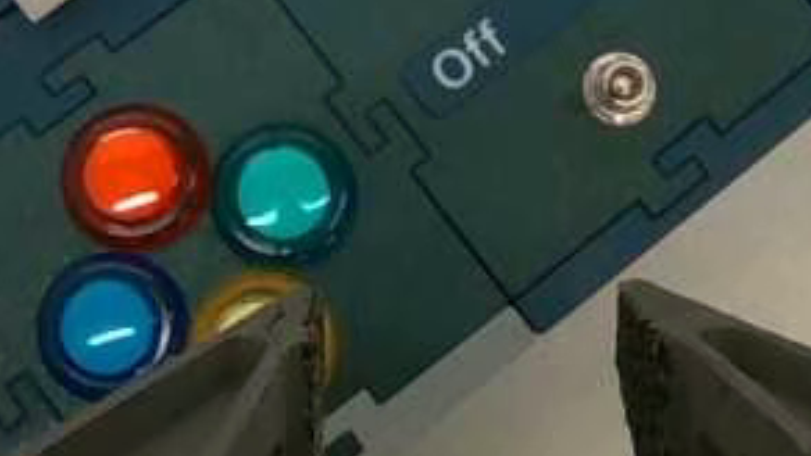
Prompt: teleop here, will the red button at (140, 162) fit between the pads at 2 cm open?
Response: nope

